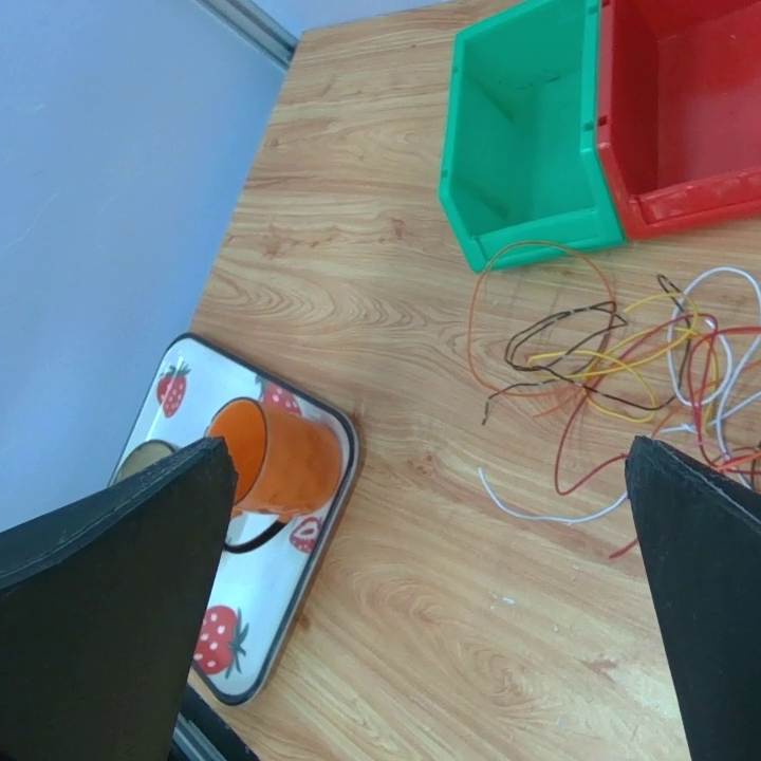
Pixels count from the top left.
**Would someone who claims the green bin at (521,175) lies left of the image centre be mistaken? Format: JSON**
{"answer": "yes"}

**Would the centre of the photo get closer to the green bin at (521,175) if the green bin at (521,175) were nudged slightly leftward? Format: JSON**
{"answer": "yes"}

